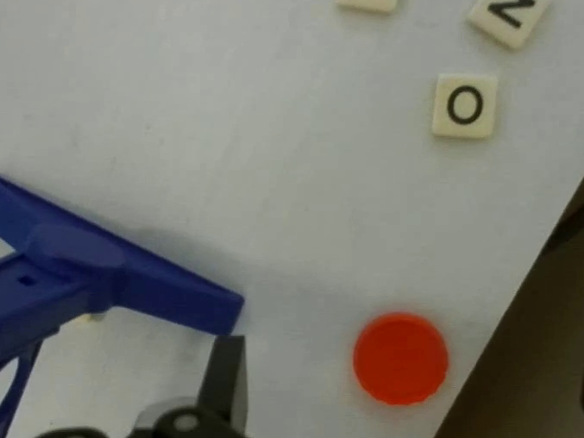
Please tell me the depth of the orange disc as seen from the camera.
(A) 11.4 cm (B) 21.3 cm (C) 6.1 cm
(B)
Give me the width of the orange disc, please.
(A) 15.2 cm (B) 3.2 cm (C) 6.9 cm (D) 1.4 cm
(B)
